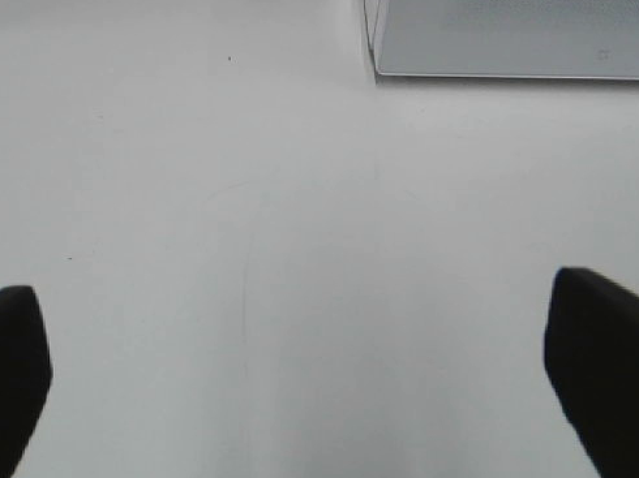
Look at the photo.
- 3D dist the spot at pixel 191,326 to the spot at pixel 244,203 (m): 0.102
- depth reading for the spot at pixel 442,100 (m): 0.533
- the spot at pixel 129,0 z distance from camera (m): 0.595
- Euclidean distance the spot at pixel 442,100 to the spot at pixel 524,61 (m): 0.070
